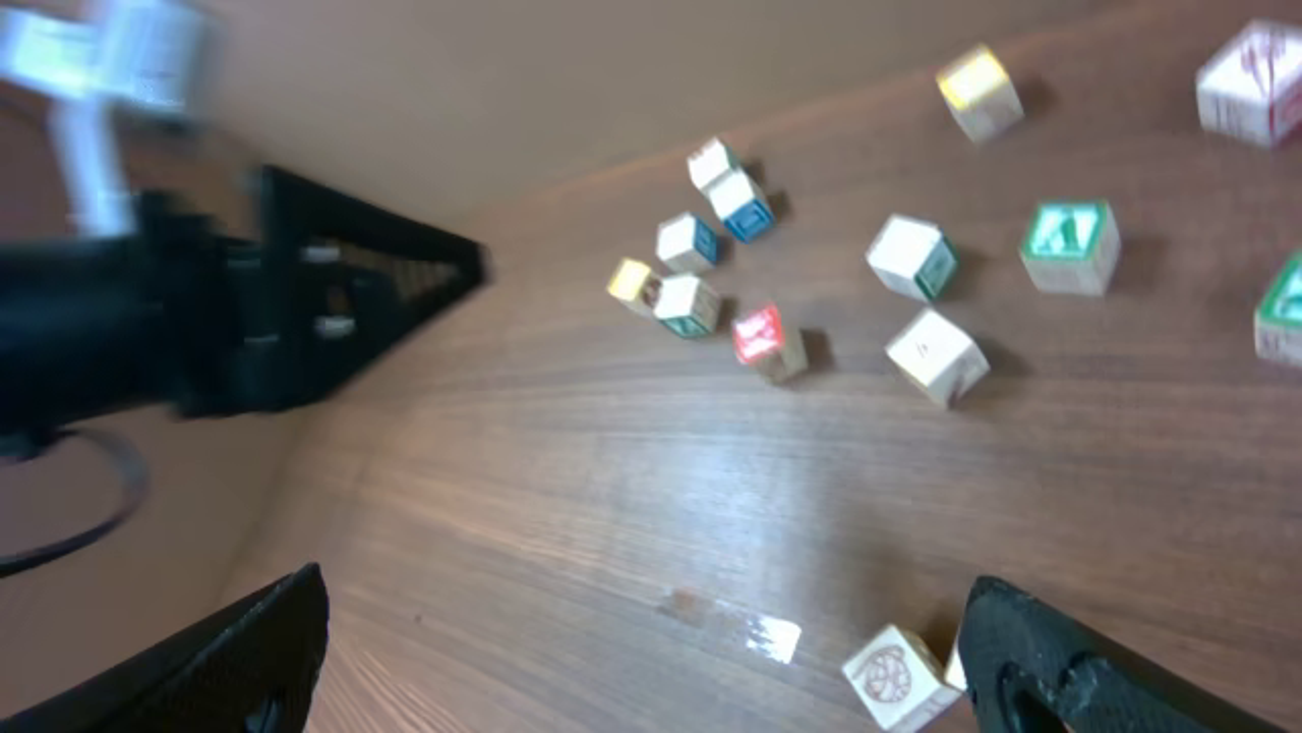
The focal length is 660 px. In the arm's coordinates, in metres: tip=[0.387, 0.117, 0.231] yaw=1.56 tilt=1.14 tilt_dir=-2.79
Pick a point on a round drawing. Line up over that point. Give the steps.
Round drawing: pixel (888, 681)
Going straight down, the gripper lands at: (1031, 731)
Offset right in the picture ≈ -0.041 m
Offset up in the picture ≈ 0.019 m
Picture right, in the arm's axes = (cos(yaw), sin(yaw)) = (cos(1.56), sin(1.56)) = (0.011, 1.000)
Picture up, in the arm's axes = (-sin(yaw), cos(yaw)) = (-1.000, 0.011)
Move = offset right · picture right + offset up · picture up = -0.041 · (0.011, 1.000) + 0.019 · (-1.000, 0.011) = (-0.019, -0.041) m
New position = tip + move = (0.387, 0.117) + (-0.019, -0.041) = (0.368, 0.076) m
Length of the move = √((-0.019)² + (-0.041)²) = 0.045 m
Lined up before moving (within 0.02 m)? 0.045 ≥ 0.02, so no
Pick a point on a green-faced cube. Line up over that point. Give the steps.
Green-faced cube: pixel (1073, 237)
Going straight down, the gripper lands at: (1031, 731)
Offset right in the picture ≈ 0.081 m
Offset up in the picture ≈ 0.190 m
Picture right, in the arm's axes = (cos(yaw), sin(yaw)) = (cos(1.56), sin(1.56)) = (0.011, 1.000)
Picture up, in the arm's axes = (-sin(yaw), cos(yaw)) = (-1.000, 0.011)
Move = offset right · picture right + offset up · picture up = 0.081 · (0.011, 1.000) + 0.190 · (-1.000, 0.011) = (-0.189, 0.083) m
New position = tip + move = (0.387, 0.117) + (-0.189, 0.083) = (0.198, 0.200) m
Length of the move = √((-0.189)² + 0.083²) = 0.206 m
Lined up before moving (within 0.02 m)? 0.206 ≥ 0.02, so no
